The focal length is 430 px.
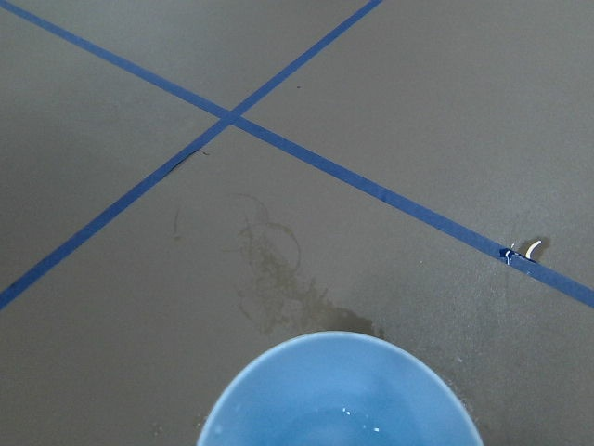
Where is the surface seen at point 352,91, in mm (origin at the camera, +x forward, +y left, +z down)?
(329, -42, -100)

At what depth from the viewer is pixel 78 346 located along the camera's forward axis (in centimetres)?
22.2

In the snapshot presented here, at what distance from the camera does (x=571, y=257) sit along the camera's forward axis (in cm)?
23.2

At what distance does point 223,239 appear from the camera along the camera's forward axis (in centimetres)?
25.6

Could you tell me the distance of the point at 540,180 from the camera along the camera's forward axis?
0.265 meters

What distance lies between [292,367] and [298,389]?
0.066 ft

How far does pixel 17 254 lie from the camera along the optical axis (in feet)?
0.852

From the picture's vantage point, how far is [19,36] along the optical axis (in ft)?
1.364

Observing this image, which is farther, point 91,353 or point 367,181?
point 367,181

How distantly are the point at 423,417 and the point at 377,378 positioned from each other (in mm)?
18

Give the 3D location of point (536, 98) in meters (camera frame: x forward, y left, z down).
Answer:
(0.310, -0.174, -0.089)

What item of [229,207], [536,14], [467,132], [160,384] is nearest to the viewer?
[160,384]

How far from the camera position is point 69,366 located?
0.216 meters

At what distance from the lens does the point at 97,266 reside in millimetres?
250

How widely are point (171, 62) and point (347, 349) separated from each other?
0.319 m

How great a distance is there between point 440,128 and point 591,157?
9.5 cm

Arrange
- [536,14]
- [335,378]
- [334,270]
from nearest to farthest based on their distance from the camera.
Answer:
[335,378]
[334,270]
[536,14]

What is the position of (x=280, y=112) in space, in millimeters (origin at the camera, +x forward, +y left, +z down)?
(319, 12, -81)

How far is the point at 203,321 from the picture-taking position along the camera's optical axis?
22.5 centimetres

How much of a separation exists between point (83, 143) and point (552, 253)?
0.317m

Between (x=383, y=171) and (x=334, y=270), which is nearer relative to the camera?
(x=334, y=270)

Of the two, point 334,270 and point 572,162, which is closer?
point 334,270

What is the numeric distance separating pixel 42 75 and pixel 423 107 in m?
0.323
